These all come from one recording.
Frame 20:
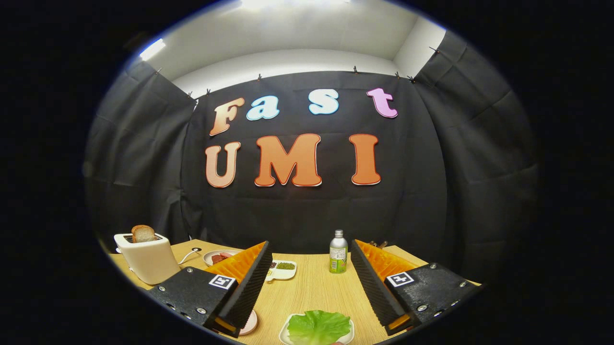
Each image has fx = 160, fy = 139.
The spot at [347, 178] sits 0.809 metres from the camera.
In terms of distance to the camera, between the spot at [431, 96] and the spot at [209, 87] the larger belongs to the spot at [209, 87].
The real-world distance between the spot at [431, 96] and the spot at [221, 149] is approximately 1.596 metres.
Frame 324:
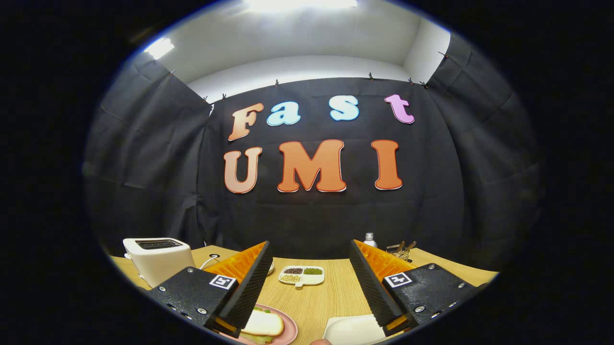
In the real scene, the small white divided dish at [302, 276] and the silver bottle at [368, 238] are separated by 0.273 metres, point to point.
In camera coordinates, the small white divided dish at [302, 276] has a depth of 0.445 metres.
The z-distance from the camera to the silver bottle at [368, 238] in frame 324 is 0.466 metres.
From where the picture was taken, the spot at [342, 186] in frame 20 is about 0.804 metres away.
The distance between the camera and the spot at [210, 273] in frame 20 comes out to 0.061 metres.
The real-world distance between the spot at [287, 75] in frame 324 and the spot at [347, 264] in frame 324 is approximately 1.650 metres.
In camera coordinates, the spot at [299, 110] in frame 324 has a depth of 0.966 metres.
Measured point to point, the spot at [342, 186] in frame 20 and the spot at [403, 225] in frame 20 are 0.445 metres apart.
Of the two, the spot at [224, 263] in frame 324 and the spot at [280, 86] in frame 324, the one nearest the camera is the spot at [224, 263] in frame 324.
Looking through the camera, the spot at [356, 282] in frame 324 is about 0.397 metres away.
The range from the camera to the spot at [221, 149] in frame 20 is 0.916 metres.
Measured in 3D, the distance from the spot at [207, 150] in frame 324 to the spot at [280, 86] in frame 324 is 0.844 metres.
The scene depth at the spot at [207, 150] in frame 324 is 1.036 metres.
